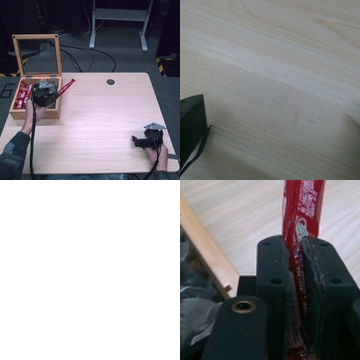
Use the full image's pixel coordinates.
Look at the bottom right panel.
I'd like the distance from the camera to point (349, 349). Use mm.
It's 79 mm away.
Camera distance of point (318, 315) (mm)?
Depth: 82 mm.
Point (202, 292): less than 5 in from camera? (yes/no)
no
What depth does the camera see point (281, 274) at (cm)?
About 8.5 cm.
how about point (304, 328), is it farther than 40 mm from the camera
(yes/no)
yes
